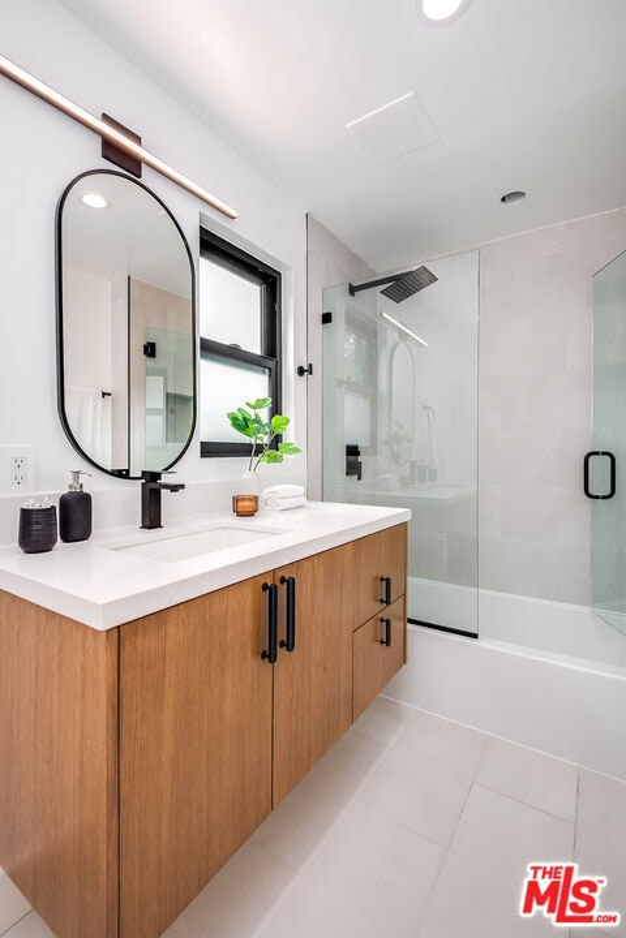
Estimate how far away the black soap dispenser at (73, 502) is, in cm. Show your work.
Endpoints: (75, 470), (75, 543)
Real span: about 18.8 cm
Span in the image = 543 - 470 = 73 px
Focal length: about 430 px
Depth = focal length * real span / span in the image = 430 * 18.8 / 73 = 110.7 cm
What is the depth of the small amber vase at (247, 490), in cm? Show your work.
Endpoints: (248, 468), (248, 517)
Real span: about 18.6 cm
Span in the image = 517 - 468 = 49 px
Depth = focal length * real span / span in the image = 430 * 18.6 / 49 = 163.2 cm
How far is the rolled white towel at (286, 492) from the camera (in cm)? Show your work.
Endpoints: (262, 493), (304, 490)
Real span: about 17.4 cm
Span in the image = sqrt((304 - 262)^2 + (493 - 490)^2) = 42 px
Depth = focal length * real span / span in the image = 430 * 17.4 / 42 = 178.1 cm
